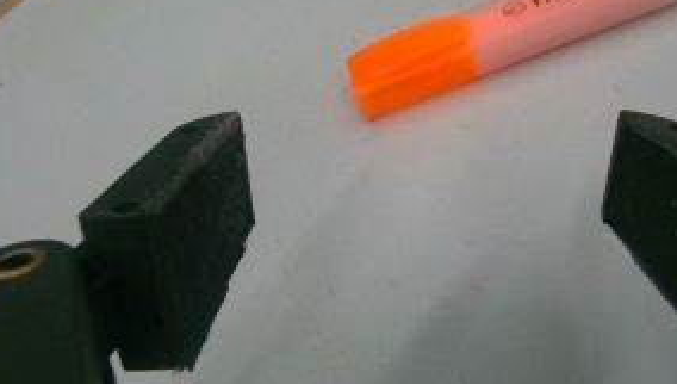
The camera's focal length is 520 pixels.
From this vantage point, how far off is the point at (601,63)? about 148 millimeters
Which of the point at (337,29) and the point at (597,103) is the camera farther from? the point at (337,29)
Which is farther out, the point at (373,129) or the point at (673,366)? the point at (373,129)
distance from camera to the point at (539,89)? about 152 millimeters
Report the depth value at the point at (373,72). about 165 millimeters
